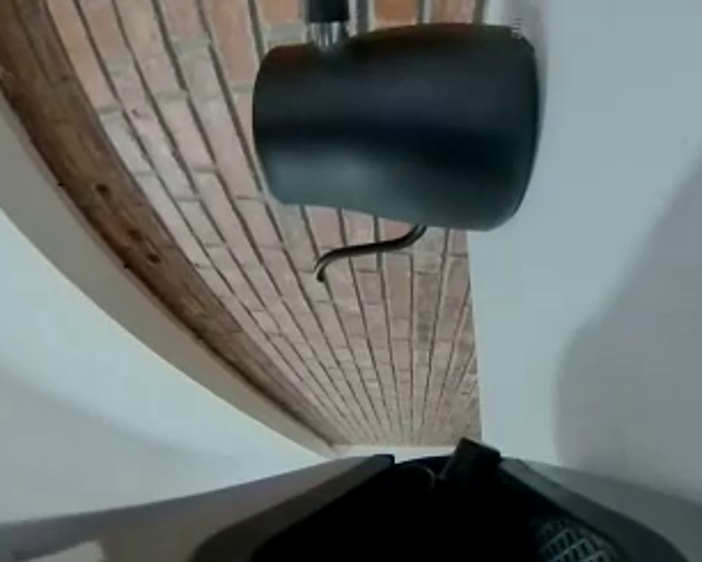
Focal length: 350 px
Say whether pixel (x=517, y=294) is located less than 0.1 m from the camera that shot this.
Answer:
No.
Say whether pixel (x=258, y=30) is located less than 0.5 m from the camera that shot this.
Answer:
Yes.
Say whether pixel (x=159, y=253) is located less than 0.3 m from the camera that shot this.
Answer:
No.
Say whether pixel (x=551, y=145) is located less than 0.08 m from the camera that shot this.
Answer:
No.
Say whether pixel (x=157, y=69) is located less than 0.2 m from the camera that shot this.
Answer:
No.
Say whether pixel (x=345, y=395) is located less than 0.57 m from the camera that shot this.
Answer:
No.
